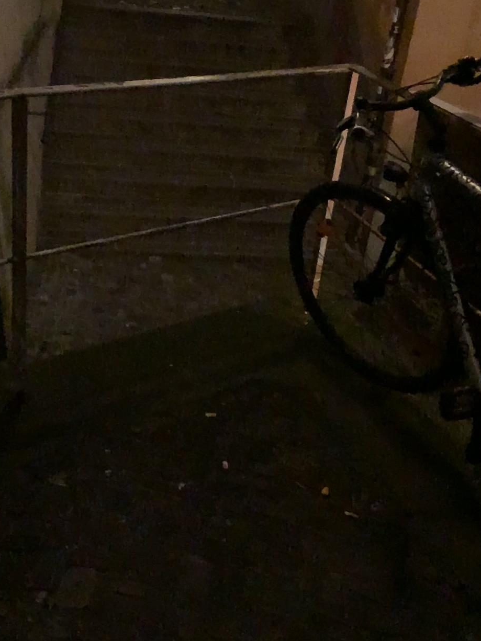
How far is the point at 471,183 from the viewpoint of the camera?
7.22ft

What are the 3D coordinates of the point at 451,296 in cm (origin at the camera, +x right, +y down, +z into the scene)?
(58, -7, 229)

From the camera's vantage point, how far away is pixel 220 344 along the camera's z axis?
9.10ft

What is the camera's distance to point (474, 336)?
2.31 meters

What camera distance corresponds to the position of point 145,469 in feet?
7.25

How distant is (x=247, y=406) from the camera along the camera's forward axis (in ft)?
8.22

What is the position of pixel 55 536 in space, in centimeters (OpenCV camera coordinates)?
(-43, 50, 198)

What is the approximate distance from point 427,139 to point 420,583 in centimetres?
116

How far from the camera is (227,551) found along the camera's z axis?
1.99m

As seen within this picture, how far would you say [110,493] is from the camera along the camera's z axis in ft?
6.95

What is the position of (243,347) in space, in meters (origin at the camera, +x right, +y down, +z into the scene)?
(0.01, 0.09, 2.77)

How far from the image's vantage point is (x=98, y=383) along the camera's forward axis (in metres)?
2.52

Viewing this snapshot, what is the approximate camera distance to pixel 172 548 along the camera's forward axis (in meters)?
1.98
